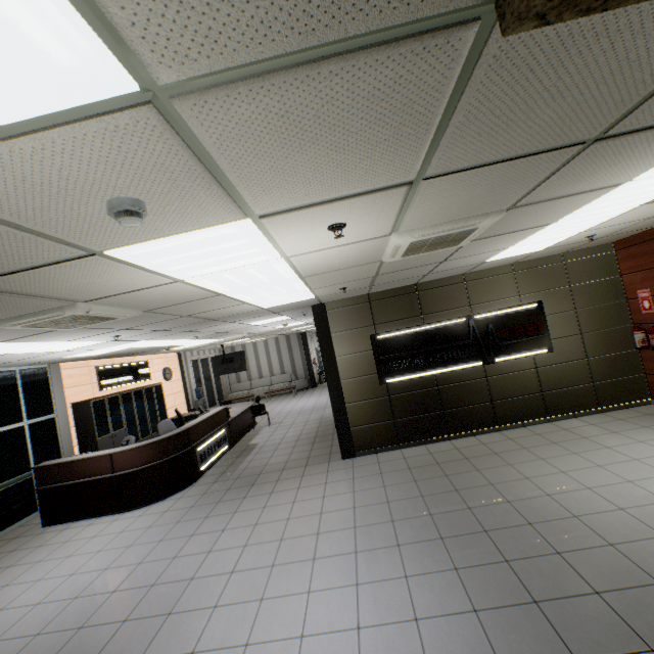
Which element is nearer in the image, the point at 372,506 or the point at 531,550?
the point at 531,550

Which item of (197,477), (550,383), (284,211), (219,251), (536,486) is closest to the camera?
(284,211)

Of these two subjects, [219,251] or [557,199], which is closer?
[219,251]

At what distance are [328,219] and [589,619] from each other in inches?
141

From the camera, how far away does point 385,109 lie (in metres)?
1.24

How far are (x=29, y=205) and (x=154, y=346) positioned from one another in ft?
28.8

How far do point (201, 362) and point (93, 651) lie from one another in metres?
14.3

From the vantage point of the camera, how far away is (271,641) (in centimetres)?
286

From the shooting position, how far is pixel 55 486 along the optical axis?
6426 mm

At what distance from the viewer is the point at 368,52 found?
97 centimetres

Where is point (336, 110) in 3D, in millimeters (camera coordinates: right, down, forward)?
(35, -788, 1192)

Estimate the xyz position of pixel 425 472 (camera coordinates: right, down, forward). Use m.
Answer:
(1.65, 2.43, 5.46)

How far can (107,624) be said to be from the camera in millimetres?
3455

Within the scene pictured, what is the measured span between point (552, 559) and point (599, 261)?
5.99 meters

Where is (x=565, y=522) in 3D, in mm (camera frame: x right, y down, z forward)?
(2628, 2155, 3602)

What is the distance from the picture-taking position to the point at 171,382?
1329 cm

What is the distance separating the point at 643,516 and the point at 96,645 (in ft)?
18.8

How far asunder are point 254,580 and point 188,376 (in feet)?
40.6

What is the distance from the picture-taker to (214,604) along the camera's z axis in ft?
11.3

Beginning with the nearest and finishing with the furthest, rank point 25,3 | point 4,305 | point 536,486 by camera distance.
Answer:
point 25,3 < point 4,305 < point 536,486

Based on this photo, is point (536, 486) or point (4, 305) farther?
point (536, 486)

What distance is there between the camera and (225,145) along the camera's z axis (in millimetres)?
1260

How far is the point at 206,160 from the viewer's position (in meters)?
1.35
